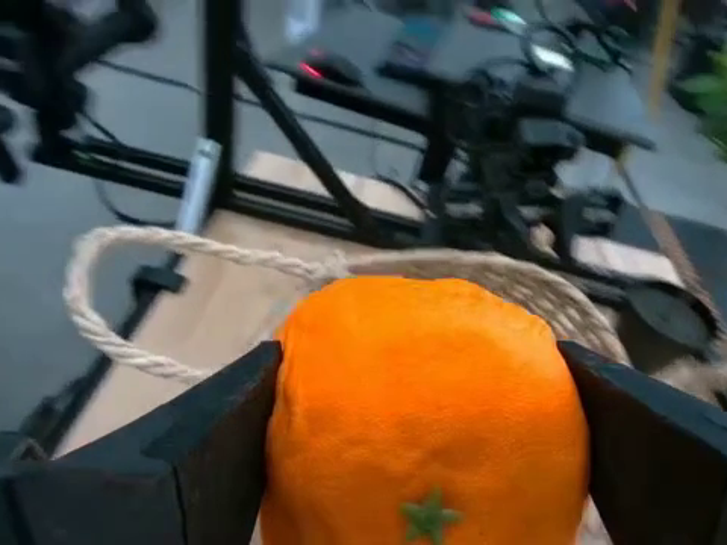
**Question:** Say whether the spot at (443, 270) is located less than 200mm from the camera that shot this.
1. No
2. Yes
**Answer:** 1.

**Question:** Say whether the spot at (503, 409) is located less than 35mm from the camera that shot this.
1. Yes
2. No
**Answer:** 2.

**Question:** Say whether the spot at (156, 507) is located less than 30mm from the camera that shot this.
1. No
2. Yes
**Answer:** 1.

